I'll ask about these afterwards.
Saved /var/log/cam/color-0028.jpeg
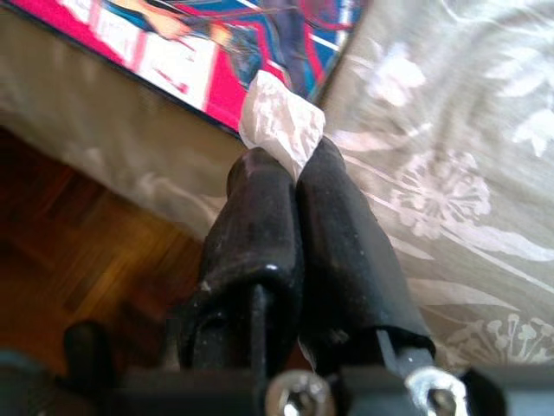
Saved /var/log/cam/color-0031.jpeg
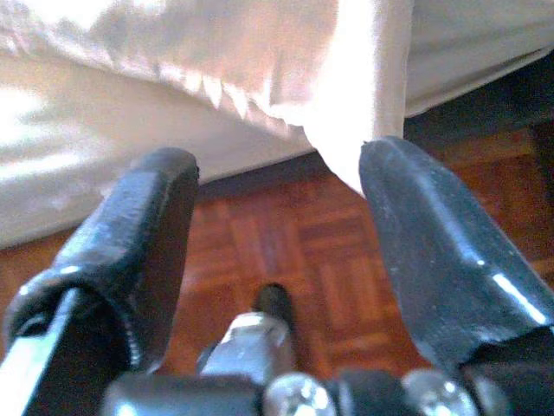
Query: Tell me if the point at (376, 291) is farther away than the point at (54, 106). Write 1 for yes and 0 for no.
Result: 1
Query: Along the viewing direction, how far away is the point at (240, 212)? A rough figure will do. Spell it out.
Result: Twenty-eight inches
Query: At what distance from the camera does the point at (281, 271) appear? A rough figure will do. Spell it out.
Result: Twenty-eight inches
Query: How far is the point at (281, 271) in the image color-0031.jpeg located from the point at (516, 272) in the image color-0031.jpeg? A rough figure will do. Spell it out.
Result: Twenty-seven inches
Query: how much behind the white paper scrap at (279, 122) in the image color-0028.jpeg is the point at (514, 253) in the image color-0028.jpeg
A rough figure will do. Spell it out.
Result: Five inches
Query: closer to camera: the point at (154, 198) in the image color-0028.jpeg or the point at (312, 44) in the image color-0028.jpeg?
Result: The point at (312, 44) in the image color-0028.jpeg
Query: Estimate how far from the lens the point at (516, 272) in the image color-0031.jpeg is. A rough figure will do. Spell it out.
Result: Two inches
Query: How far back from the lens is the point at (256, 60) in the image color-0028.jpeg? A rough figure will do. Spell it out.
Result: Eight inches
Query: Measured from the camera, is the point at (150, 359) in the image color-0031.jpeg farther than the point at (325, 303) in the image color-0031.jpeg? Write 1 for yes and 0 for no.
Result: 0
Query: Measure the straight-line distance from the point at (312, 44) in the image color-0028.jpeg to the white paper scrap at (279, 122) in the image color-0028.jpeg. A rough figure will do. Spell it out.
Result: Six inches
